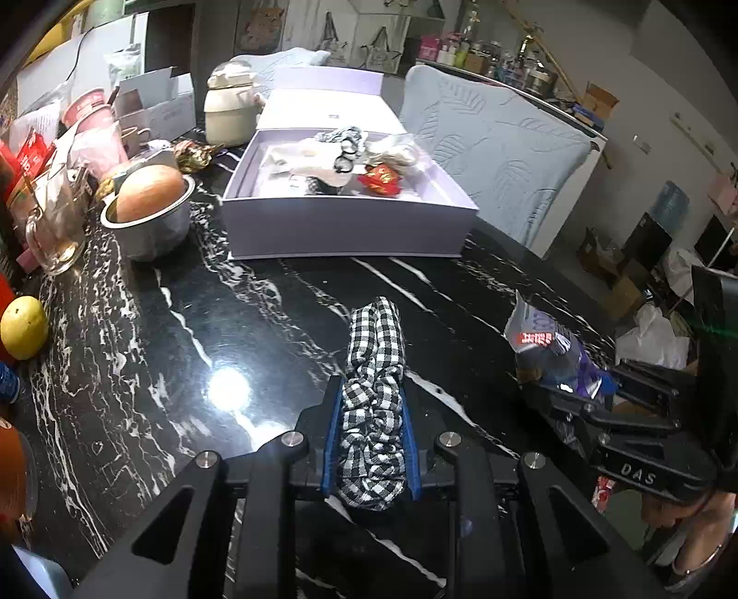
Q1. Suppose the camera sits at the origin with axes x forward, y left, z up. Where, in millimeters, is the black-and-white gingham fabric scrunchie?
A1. (93, -1, -52)

